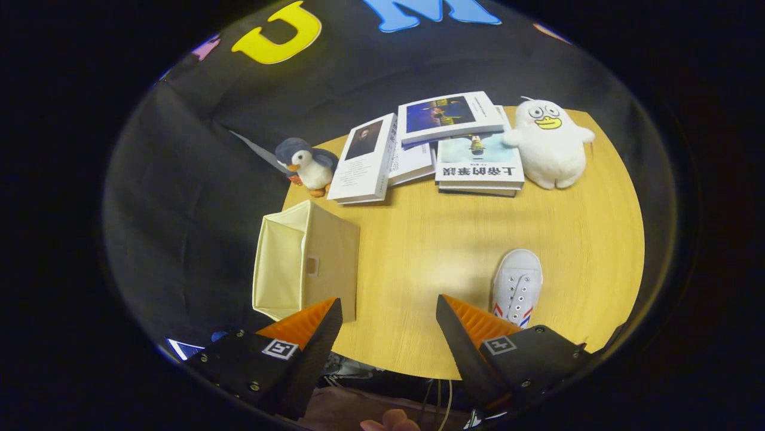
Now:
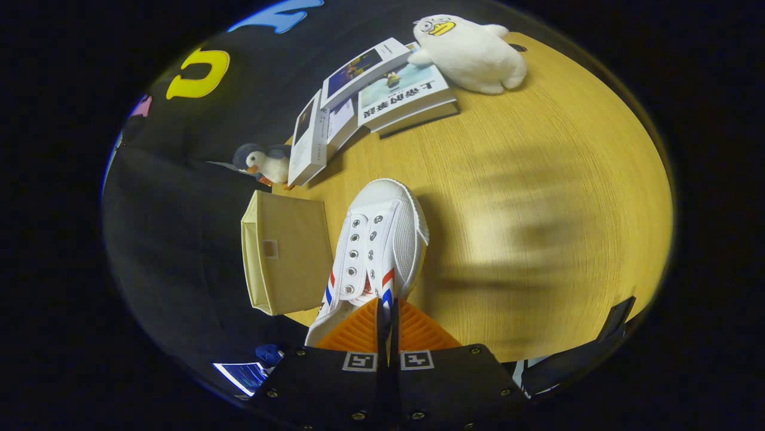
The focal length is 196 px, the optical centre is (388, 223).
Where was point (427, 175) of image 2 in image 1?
[473, 238]
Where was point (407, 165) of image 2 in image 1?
[458, 225]
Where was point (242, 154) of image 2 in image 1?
[291, 148]
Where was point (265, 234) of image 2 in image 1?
[310, 250]
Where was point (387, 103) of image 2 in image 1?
[469, 171]
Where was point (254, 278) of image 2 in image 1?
[265, 280]
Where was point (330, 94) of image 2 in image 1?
[409, 130]
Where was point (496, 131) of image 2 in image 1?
[535, 221]
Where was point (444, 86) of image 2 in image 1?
[522, 178]
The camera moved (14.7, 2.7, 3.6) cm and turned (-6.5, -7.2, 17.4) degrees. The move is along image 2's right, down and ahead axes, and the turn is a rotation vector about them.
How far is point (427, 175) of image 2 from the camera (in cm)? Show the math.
In image 1: (473, 238)
Lens distortion: too large to triangulate
Estimated depth ≈ 30.0 cm
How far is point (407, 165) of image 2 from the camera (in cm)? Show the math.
In image 1: (458, 225)
Lens distortion: too large to triangulate
Estimated depth ≈ 32.4 cm
